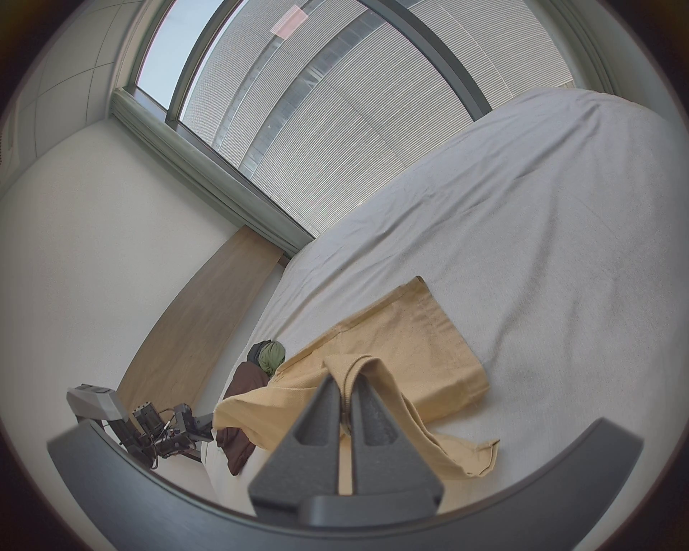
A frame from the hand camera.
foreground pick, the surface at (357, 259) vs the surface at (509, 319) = the surface at (509, 319)
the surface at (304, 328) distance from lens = 22.2 inches
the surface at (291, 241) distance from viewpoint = 54.3 inches
